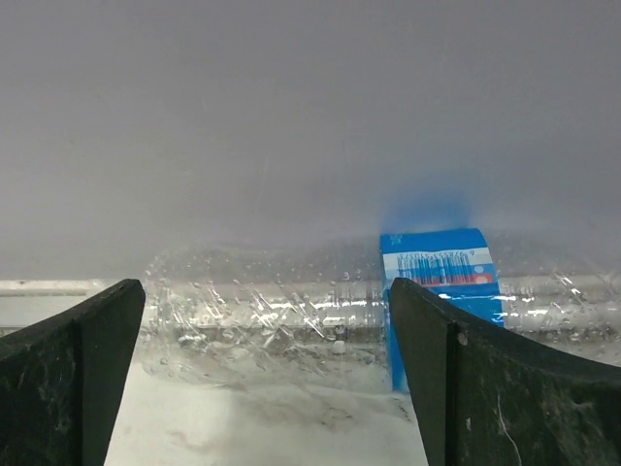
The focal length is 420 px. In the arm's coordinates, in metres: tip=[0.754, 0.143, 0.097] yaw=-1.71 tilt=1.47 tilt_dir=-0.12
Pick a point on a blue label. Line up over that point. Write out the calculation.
Blue label: at (441, 259)
Going straight down, the gripper lands at: (298, 351)
Offset right in the picture ≈ 0.063 m
Offset up in the picture ≈ 0.009 m
Picture right, in the arm's axes = (cos(yaw), sin(yaw)) = (cos(-1.71), sin(-1.71)) = (-0.139, -0.990)
Picture up, in the arm's axes = (-sin(yaw), cos(yaw)) = (0.990, -0.139)
Move = offset right * picture right + offset up * picture up = 0.063 * (-0.139, -0.990) + 0.009 * (0.990, -0.139) = (0.000, -0.064) m
Target = tip + move = (0.754, 0.143) + (0.000, -0.064) = (0.754, 0.079) m
Distance to move = sqrt(0.000^2 + (-0.064)^2) = 0.064 m
Lined up before the move (within 0.02 m)? 0.064 >= 0.02, so no
